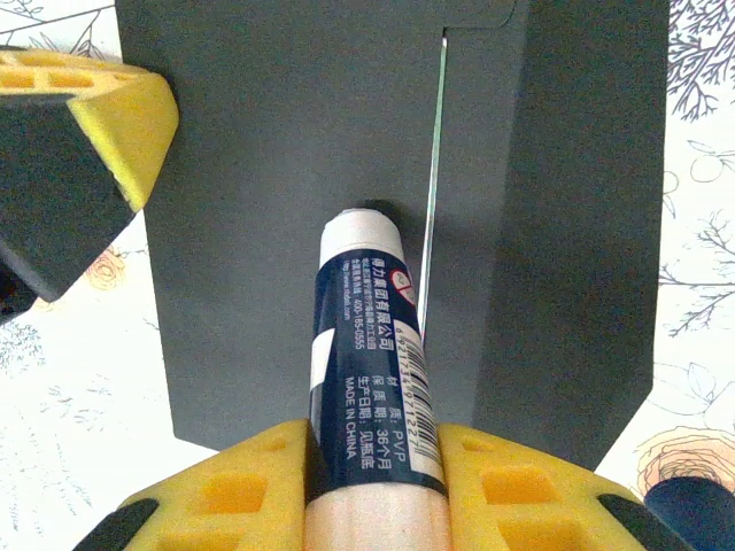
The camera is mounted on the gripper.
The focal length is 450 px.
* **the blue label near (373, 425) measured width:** 2 cm
